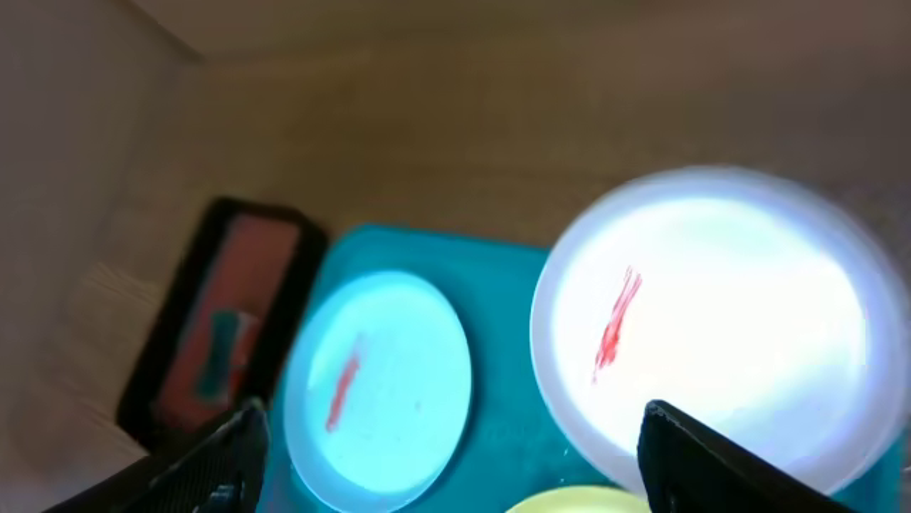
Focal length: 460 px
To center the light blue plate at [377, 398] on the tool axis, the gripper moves 0.06m to the left and 0.20m down.
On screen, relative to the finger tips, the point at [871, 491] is lower.
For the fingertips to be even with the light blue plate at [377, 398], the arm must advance 0.23m.
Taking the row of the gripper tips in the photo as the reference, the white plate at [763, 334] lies above it.
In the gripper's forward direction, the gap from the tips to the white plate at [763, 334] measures 0.15m.
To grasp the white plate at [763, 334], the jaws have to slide right.
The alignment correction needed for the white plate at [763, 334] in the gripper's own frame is 0.18m to the right and 0.08m down.
